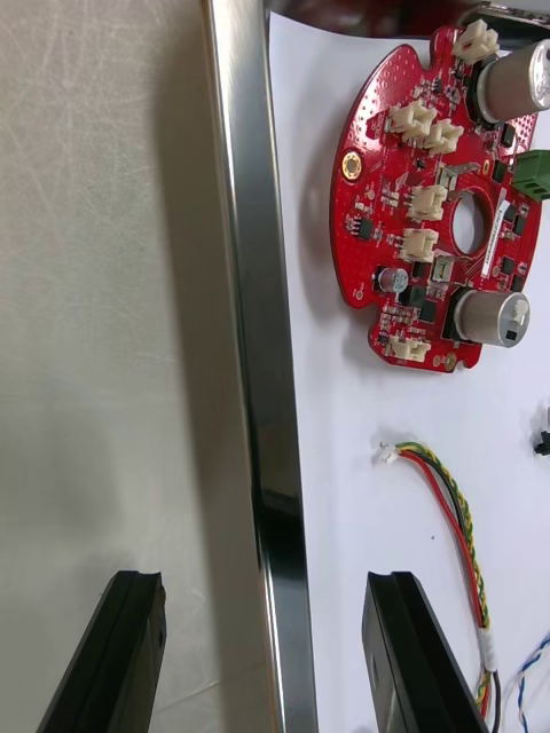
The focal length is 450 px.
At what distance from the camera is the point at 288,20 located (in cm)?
11.2

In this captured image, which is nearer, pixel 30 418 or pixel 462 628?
pixel 30 418

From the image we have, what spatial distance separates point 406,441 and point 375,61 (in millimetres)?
115

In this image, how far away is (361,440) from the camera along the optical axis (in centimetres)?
14.2

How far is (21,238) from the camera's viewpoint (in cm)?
9.8

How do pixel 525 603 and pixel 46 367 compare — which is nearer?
pixel 46 367

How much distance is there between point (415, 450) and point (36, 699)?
129 mm

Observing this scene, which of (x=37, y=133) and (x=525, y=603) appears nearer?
(x=37, y=133)

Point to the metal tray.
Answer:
(248, 229)

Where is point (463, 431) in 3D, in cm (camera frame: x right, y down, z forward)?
(7.3, 2.4, 16.7)

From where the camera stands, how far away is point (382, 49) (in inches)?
4.95

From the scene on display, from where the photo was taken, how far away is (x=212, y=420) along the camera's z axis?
0.12 metres

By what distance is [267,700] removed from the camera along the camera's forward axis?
15.0cm

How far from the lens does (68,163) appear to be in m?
0.10

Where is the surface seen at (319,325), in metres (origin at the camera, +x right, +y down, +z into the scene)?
(0.015, -0.011, 0.129)

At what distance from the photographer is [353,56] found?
0.12 meters

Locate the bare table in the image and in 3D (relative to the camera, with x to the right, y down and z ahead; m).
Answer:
(104, 288), at (-0.038, -0.018, 0.107)

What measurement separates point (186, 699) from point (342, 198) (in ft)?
0.50

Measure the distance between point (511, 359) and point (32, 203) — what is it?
0.17 m
